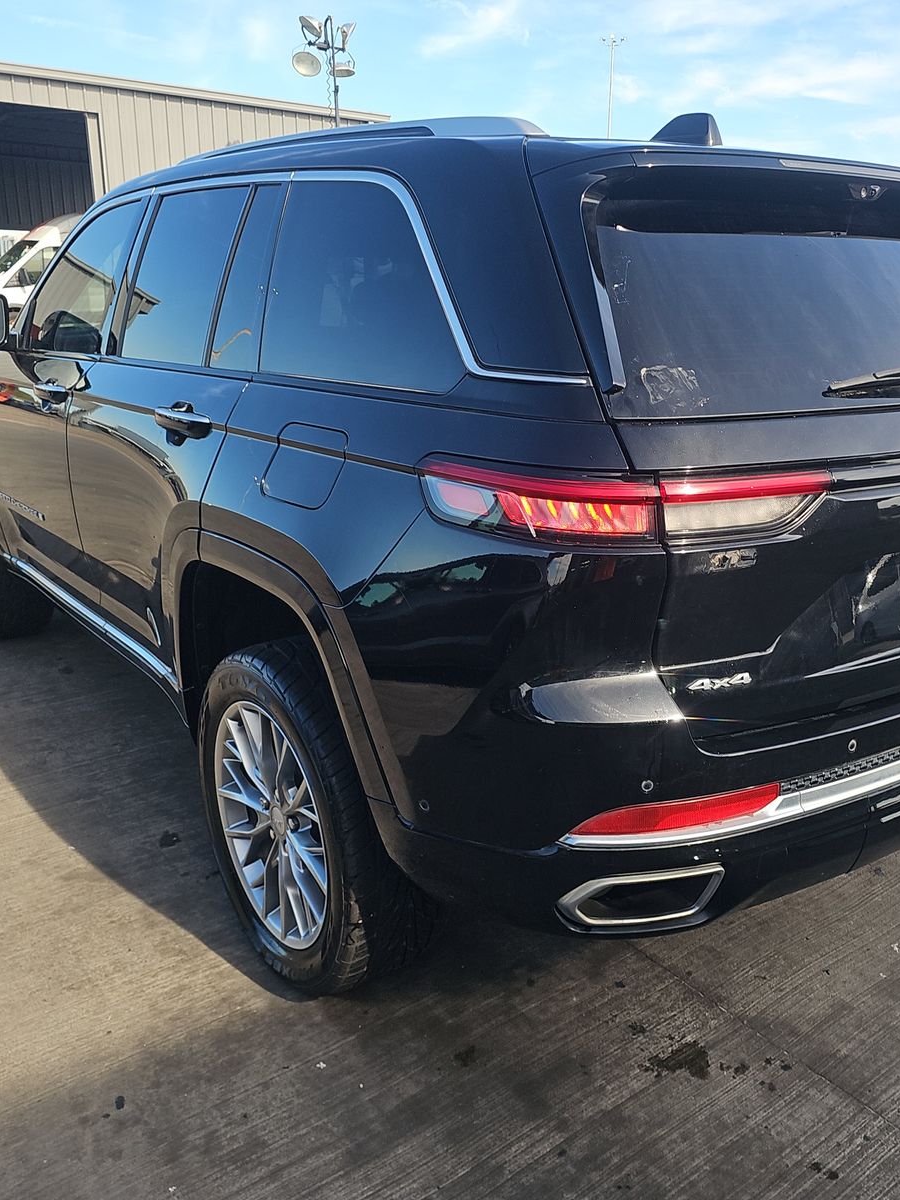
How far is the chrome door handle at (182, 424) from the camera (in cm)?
223.7
